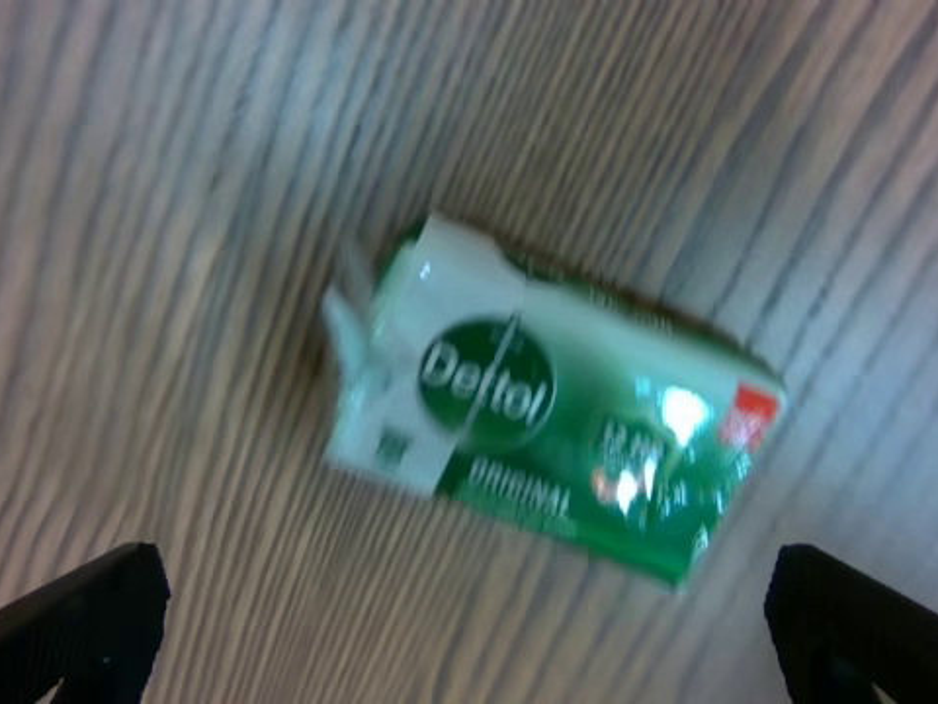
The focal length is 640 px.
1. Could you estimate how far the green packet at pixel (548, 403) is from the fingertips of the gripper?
My estimate: 4.6 cm.
